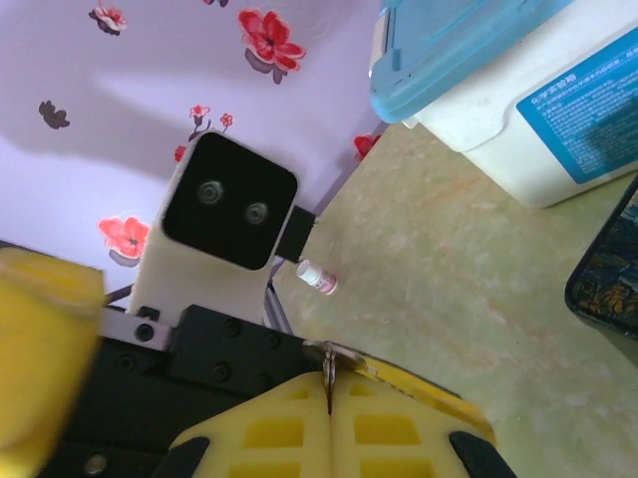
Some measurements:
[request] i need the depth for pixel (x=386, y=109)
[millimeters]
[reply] The camera is 252 mm from pixel (x=386, y=109).
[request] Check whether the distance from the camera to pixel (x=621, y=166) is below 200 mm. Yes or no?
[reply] No.
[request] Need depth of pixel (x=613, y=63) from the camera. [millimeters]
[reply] 224 mm or so.
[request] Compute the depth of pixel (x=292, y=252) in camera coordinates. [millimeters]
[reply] Approximately 158 mm.
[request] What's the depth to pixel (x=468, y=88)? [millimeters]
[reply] About 240 mm from the camera.
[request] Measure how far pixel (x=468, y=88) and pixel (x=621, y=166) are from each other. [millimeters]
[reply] About 140 mm apart.
